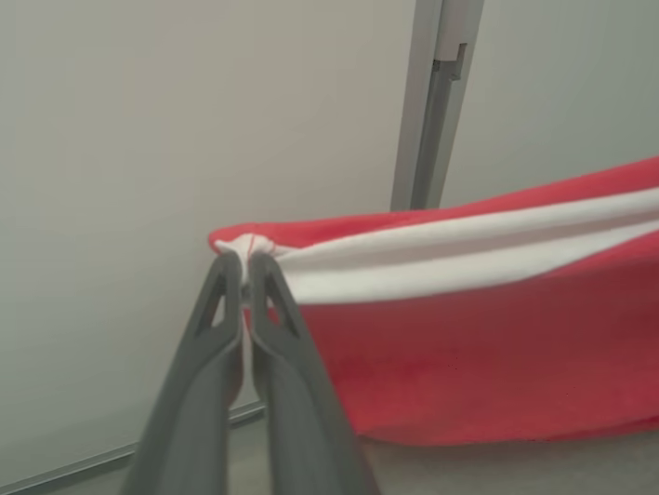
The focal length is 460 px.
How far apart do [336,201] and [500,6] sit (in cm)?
21.3

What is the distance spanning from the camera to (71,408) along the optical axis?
432 millimetres

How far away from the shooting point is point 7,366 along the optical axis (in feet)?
1.224

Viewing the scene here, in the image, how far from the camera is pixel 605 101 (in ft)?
1.667

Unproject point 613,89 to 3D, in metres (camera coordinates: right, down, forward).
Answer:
(0.288, -0.162, 0.501)

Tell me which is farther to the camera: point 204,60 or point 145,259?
point 145,259

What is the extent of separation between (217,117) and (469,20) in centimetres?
22.7

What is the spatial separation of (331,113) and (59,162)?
20.9 centimetres

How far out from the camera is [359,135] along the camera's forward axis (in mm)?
391

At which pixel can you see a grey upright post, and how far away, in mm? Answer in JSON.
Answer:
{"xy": [449, 46], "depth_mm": 392}

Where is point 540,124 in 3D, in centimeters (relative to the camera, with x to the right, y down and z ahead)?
(20.9, -12.5, 49.0)

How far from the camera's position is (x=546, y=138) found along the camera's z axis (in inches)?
19.88

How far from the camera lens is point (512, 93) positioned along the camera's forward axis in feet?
1.482

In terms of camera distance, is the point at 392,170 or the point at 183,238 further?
the point at 392,170

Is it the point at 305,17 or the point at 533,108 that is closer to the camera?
the point at 305,17

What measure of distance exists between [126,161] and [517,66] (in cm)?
35.5

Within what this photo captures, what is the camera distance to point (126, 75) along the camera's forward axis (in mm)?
280

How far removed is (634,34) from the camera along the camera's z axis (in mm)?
469

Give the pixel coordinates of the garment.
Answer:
(542, 326)
